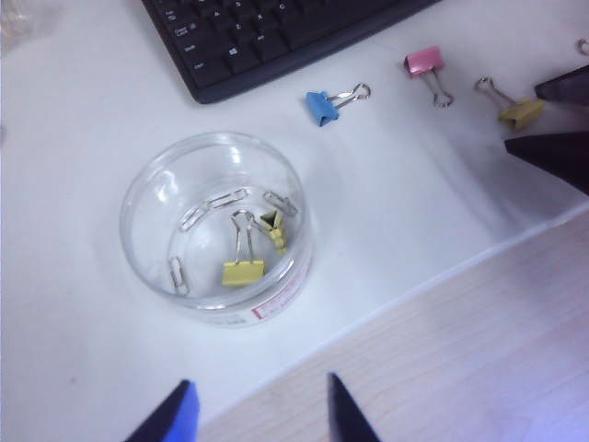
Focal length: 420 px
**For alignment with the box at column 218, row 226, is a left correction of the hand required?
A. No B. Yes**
B

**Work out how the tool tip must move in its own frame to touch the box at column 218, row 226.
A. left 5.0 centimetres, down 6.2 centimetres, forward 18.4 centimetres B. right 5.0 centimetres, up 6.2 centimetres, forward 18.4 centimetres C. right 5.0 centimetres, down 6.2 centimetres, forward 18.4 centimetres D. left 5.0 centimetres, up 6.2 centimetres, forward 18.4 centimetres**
A

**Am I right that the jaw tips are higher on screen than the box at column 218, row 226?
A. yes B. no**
B

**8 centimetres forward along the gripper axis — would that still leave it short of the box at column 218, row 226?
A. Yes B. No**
A

